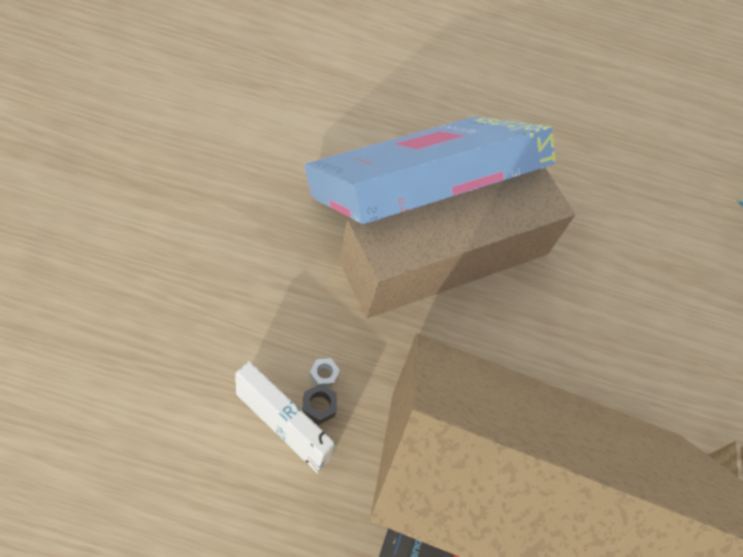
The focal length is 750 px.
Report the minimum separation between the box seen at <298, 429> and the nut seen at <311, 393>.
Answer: 0.7 cm.
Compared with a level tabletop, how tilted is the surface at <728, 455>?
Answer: 90 deg.
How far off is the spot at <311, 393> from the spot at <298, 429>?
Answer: 3.4 cm.
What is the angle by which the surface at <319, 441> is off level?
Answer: 1 deg.
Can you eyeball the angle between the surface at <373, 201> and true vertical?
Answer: 45 deg.
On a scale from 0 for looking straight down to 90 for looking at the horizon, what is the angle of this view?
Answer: 29 deg.
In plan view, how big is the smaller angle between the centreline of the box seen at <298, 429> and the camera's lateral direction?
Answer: 42 deg.
